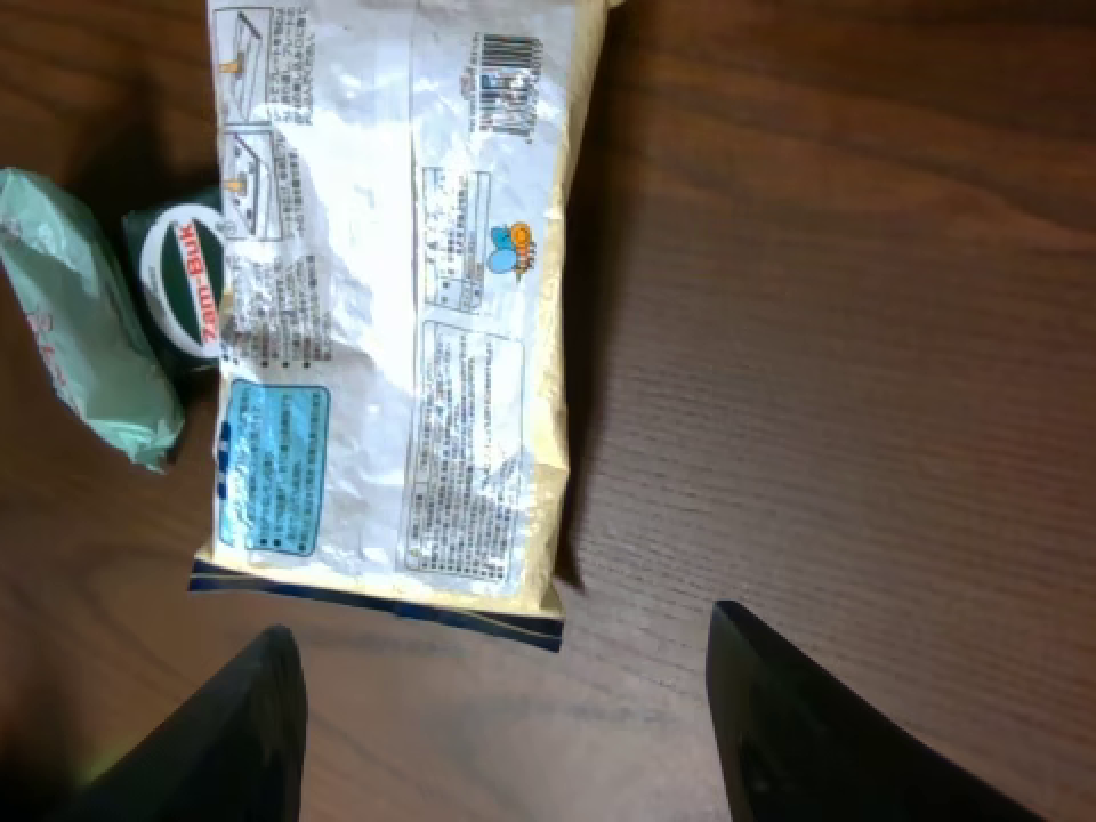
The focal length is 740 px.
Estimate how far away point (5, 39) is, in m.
0.309
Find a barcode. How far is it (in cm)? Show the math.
Position in the image: (505, 55)
Endpoints: (477, 83), (538, 88)
Size in pixels = sqrt((538 - 477)^2 + (88 - 83)^2) = 61 px
Actual size ≈ 1.6 cm
Distance from the camera = focal length * actual size / size in pixels = 740 * 1.6 / 61 = 19.4 cm
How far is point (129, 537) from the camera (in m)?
0.350
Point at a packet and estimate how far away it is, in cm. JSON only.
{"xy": [398, 103], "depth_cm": 19.7}
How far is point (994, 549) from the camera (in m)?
0.212
